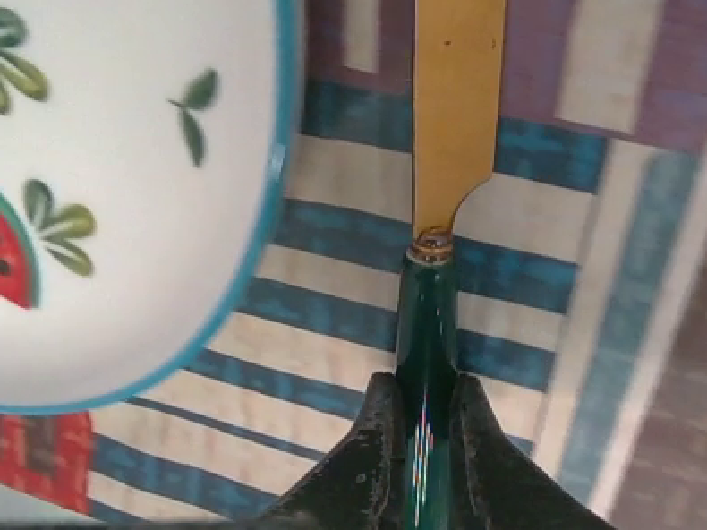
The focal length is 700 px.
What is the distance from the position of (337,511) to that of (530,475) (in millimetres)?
27

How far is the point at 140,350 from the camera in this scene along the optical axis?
0.519ft

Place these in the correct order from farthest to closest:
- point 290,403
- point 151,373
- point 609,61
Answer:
point 290,403 → point 151,373 → point 609,61

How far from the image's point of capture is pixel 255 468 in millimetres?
189

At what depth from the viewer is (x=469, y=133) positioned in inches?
4.78

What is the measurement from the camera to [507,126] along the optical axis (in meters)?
0.12

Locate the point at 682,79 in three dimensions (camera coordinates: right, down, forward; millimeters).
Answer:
(52, -29, 106)

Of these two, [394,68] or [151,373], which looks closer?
[394,68]

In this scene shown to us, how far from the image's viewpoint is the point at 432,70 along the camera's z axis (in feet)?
0.39

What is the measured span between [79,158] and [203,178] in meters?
0.03

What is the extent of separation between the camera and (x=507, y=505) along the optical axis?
0.255ft

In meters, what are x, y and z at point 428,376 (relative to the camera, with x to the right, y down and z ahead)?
(0.015, 0.022, 0.138)

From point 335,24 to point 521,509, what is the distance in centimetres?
8.6

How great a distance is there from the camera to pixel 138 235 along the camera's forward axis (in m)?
0.15

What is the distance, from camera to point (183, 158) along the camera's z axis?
0.454ft

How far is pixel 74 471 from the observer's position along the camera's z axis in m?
0.21

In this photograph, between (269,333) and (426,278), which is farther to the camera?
(269,333)

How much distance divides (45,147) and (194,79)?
42 millimetres

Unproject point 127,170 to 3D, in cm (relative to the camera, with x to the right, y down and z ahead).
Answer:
(-4.4, -1.8, 14.6)

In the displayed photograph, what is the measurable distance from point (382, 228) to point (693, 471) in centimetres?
8.4

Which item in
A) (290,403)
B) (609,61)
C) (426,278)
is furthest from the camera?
(290,403)

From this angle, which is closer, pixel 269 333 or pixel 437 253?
pixel 437 253
